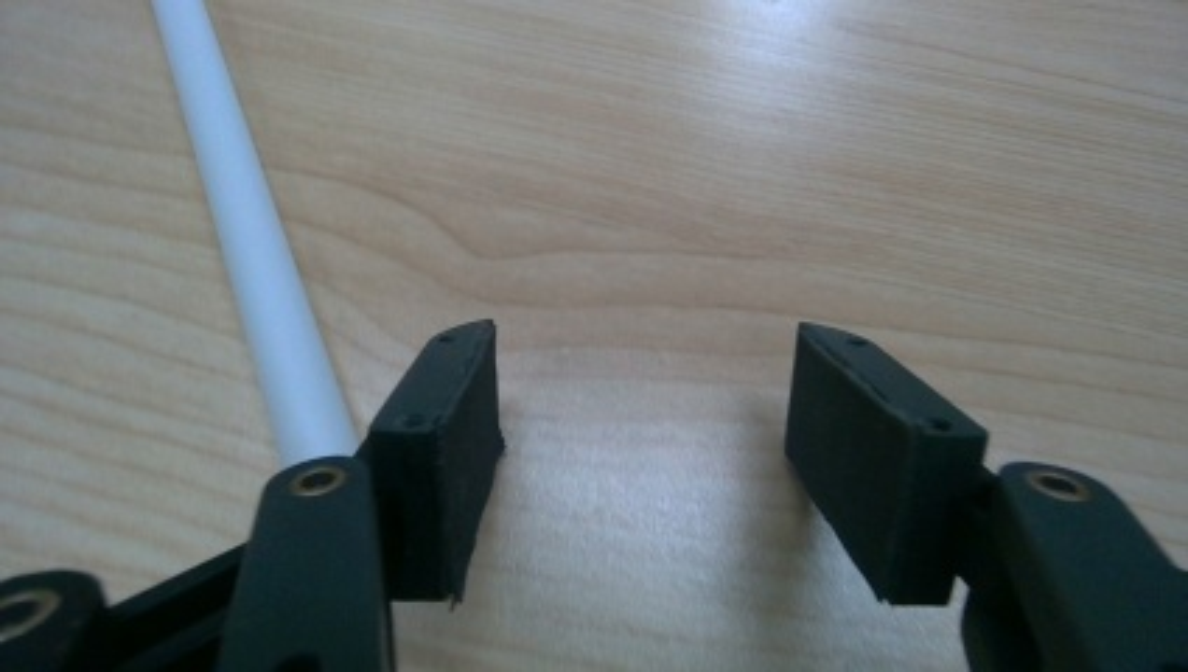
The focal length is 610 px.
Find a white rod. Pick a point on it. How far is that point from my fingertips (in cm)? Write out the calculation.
Where the fingertips would meet: pixel (640, 382), depth ≈ 11.2 cm
White rod: pixel (253, 253), depth ≈ 12.0 cm
Ahead = object depth - fingertip depth = 12.0 - 11.2 = 0.8 cm
Right of the fingertips ≈ -7.6 cm
Down from the fingertips ≈ -2.5 cm
Distance = sqrt(ahead^2 + right^2 + down^2) = sqrt(0.8^2 + (-7.6)^2 + (-2.5)^2) = 8.0 cm
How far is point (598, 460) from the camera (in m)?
0.109
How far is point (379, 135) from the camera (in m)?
0.148
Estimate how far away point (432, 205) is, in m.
0.137
